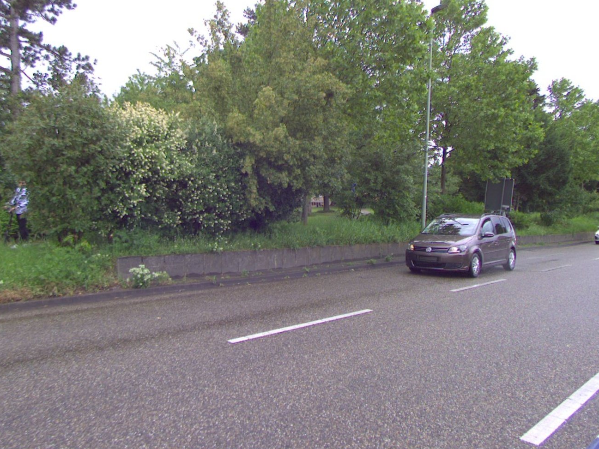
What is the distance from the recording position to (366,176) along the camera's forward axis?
17.2 metres

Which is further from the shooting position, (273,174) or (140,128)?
(273,174)

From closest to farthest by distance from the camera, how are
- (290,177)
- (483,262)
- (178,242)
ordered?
(178,242) → (290,177) → (483,262)

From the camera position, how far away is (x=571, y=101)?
35229 millimetres

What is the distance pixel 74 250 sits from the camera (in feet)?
26.7

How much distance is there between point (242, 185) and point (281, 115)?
2.24m

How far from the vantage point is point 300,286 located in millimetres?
9630

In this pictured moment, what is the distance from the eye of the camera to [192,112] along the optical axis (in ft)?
39.3

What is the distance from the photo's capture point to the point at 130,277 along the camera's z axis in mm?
8254

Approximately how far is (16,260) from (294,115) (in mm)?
7360

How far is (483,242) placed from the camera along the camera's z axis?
489 inches

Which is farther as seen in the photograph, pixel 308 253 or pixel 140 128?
pixel 308 253

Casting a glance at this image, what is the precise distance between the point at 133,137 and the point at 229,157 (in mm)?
2396

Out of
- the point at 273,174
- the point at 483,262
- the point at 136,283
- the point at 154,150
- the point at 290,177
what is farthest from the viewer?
the point at 483,262

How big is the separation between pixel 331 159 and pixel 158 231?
5.14 m

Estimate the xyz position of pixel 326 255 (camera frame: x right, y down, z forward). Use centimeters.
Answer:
(73, 84, 1307)

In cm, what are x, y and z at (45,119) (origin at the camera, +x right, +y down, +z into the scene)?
(-463, -185, 786)

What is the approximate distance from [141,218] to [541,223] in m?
29.0

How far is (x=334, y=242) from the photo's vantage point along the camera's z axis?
44.2 ft

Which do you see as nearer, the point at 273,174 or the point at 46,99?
the point at 46,99

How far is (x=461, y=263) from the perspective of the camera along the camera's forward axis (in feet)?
39.4

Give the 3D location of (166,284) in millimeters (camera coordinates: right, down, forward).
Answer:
(-2595, 1124, 8730)

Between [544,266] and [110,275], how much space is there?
12.6 metres
